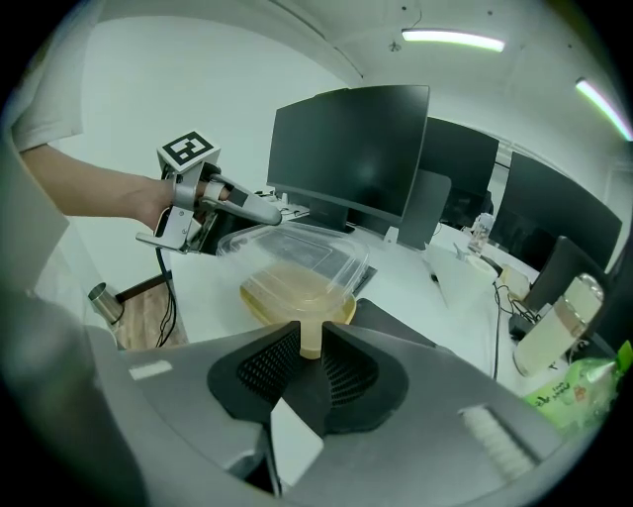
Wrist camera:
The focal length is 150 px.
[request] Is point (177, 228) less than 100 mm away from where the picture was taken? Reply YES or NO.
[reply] NO.
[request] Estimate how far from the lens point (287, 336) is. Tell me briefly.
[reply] Somewhere near 91 mm.
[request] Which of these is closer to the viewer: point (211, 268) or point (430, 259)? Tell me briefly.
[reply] Point (211, 268) sits closer.
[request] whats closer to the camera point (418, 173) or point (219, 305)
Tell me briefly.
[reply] Point (219, 305) is nearer the lens.
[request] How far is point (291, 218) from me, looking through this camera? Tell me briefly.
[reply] Close to 610 mm.
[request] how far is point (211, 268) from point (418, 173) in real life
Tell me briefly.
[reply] That's roughly 598 mm.
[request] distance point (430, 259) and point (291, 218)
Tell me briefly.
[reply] I get 522 mm.
